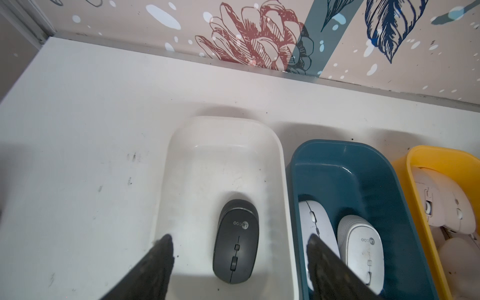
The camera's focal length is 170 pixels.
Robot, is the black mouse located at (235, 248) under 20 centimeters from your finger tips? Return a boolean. True
